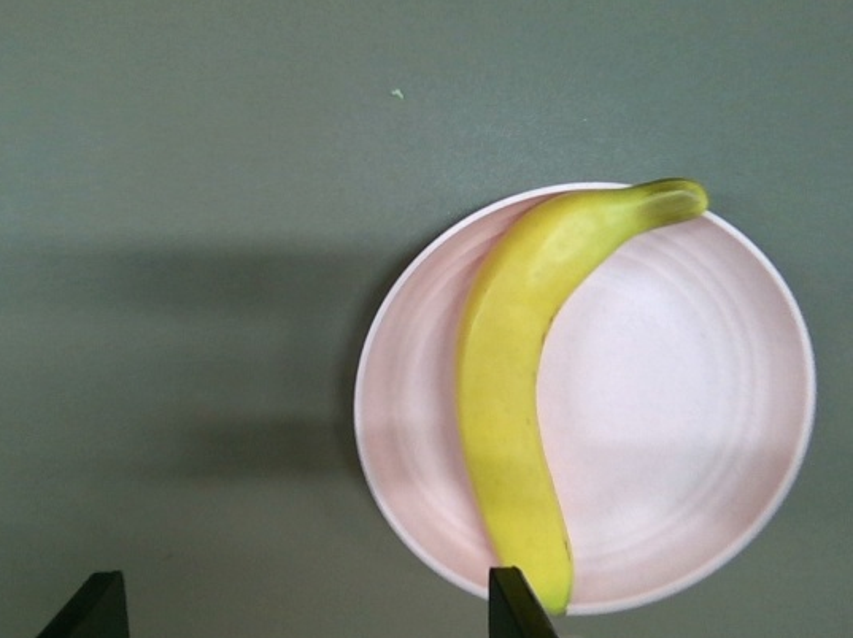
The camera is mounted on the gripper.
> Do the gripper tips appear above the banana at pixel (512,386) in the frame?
no
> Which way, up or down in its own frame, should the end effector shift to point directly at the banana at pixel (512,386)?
up
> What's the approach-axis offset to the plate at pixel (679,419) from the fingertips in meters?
0.117
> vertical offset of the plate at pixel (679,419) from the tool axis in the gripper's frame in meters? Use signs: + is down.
-0.017
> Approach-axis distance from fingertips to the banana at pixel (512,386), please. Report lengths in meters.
0.093
